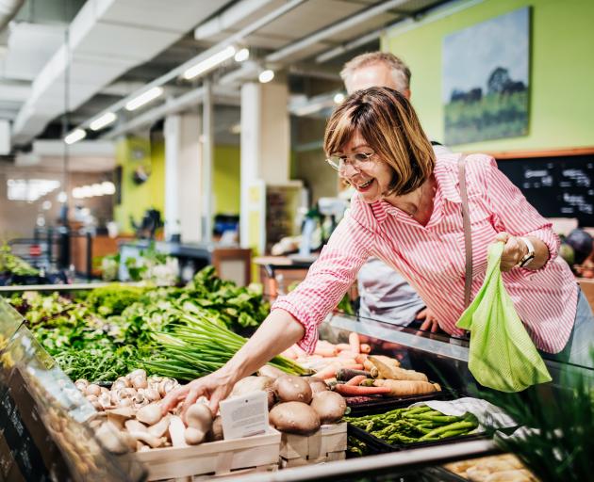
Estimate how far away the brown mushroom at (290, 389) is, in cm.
160.2
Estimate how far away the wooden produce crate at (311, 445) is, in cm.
148.8
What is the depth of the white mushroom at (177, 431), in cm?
136.7
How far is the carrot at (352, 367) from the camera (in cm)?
222.6
